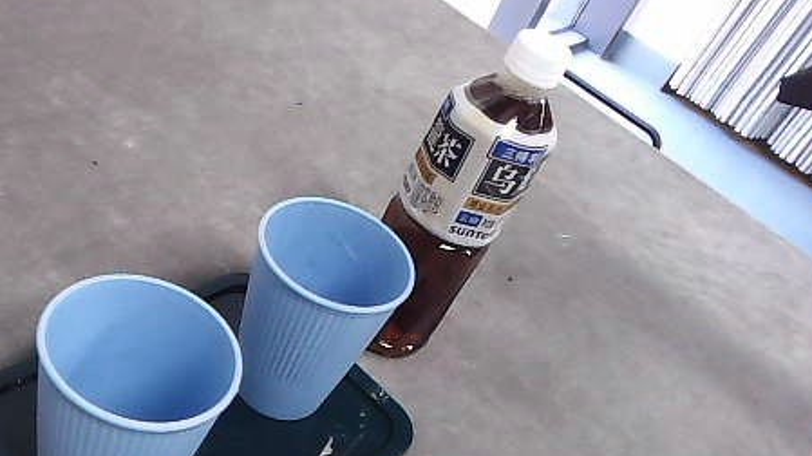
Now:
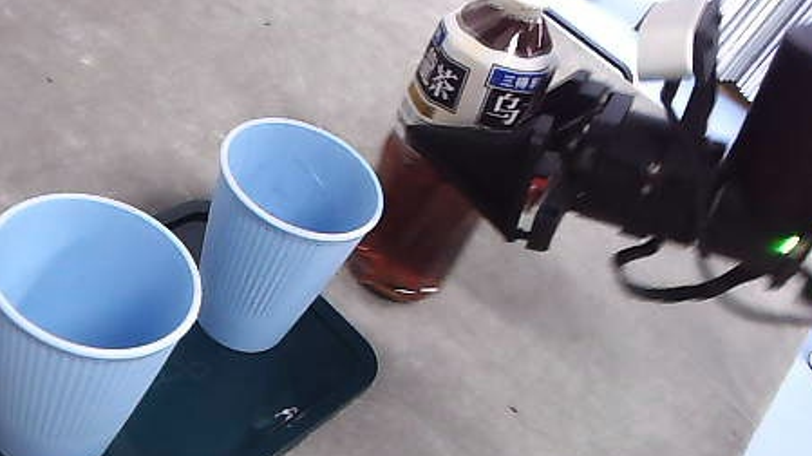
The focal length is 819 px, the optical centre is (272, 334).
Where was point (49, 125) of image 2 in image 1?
[95, 205]
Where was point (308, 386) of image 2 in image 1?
[345, 453]
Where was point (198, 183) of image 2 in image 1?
[236, 256]
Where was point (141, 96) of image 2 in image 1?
[181, 175]
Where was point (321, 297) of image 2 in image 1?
[356, 366]
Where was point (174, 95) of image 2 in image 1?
[212, 173]
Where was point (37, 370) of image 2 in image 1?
[87, 443]
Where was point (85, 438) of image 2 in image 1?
out of view
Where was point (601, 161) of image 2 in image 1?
moved
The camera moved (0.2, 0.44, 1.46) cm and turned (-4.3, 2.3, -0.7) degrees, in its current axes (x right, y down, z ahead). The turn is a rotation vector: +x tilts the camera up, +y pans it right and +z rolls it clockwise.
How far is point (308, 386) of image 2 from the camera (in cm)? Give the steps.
Match in image 1: (345, 453)
Lens distortion: small
Without the rotation = (345, 453) rotated by (4.3, -2.3, 0.7) degrees = (310, 391)
Parallax in y = 391 - 386 = 5 px, too small to triangulate
Estimated depth ~ 46.4 cm
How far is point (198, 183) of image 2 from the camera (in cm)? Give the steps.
Match in image 1: (236, 256)
Lens distortion: small
Without the rotation = (236, 256) rotated by (4.3, -2.3, 0.7) degrees = (204, 192)
Parallax in y = 192 - 183 = 9 px, too small to triangulate
Estimated depth ~ 54.5 cm
